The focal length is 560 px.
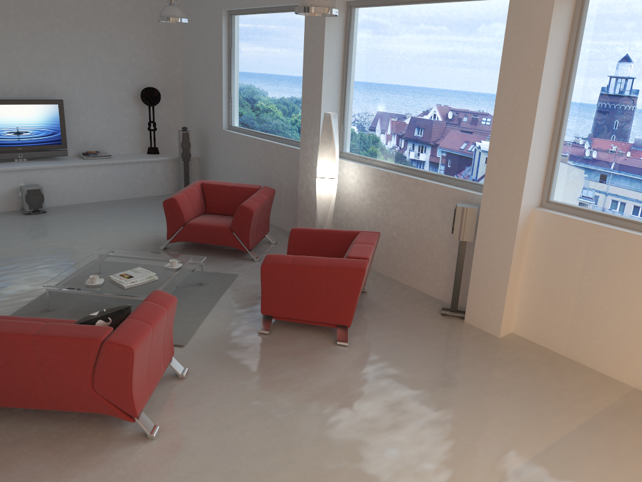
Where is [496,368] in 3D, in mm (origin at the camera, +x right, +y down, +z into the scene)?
(1439, 1042, 4564)

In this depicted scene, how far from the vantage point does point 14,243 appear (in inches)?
270

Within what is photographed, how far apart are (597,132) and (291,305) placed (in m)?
2.89

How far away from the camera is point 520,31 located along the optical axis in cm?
448

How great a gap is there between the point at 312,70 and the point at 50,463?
16.3ft

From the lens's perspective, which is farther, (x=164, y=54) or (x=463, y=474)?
(x=164, y=54)

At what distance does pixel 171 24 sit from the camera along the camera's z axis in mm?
9518

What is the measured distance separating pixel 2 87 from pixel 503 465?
842 cm

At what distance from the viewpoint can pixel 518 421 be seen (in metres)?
3.88

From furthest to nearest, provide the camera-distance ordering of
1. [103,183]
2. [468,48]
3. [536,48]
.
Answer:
[103,183] → [468,48] → [536,48]

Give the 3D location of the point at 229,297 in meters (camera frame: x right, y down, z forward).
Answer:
(-0.93, 0.58, 5.64)

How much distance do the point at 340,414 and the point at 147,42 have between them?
25.4 feet

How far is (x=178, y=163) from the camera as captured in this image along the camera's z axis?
964 cm

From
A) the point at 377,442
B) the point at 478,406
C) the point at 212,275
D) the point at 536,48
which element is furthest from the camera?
the point at 212,275

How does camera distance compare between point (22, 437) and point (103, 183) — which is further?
point (103, 183)

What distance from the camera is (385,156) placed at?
250 inches

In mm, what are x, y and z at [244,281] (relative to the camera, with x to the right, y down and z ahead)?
(-832, 442, 6072)

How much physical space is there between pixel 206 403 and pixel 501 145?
10.4 feet

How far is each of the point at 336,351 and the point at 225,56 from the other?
5749mm

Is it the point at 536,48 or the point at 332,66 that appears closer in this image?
the point at 536,48

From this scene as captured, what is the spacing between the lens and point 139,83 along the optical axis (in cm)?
946

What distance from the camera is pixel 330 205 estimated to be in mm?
6494

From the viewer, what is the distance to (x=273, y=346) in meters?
4.73
